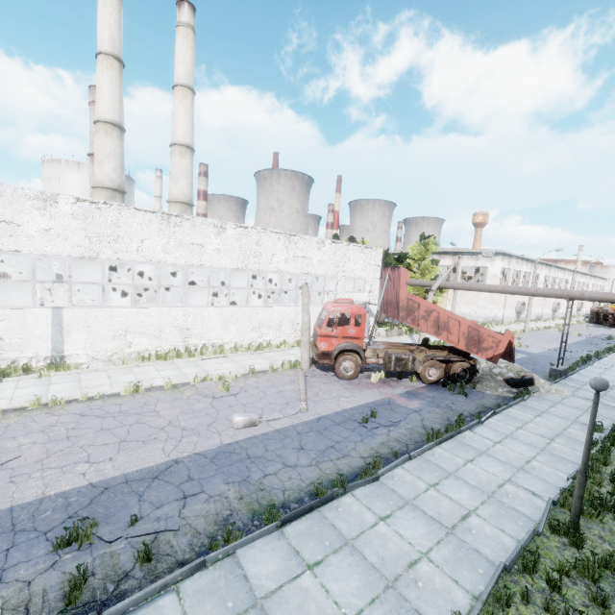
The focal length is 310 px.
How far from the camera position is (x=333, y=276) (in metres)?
24.8

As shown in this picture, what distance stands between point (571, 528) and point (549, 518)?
0.37m

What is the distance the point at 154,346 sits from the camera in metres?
17.2

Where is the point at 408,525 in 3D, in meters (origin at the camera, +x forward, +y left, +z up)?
(6.59, -2.17, -4.66)

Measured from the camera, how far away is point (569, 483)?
8.20 m

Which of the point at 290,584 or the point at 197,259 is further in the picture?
the point at 197,259

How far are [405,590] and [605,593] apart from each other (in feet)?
11.8

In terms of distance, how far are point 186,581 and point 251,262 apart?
16944mm

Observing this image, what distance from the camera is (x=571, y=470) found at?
908 centimetres

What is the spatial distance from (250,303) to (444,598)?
24.5m

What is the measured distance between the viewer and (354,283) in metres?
26.3

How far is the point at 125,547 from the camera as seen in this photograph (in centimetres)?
560

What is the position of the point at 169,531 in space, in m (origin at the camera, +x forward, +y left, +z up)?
(5.99, 2.69, -4.37)

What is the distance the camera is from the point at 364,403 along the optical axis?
12867 millimetres

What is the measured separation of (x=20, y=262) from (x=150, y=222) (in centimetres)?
879

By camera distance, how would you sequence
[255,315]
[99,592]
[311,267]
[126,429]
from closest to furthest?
[99,592] < [126,429] < [255,315] < [311,267]

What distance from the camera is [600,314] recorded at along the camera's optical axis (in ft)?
181

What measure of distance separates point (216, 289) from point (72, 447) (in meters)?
18.2

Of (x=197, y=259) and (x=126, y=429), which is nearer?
(x=126, y=429)

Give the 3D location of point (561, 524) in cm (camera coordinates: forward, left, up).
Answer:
(694, -573, -489)

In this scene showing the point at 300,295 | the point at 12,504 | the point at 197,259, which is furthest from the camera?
the point at 300,295

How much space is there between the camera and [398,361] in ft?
50.0
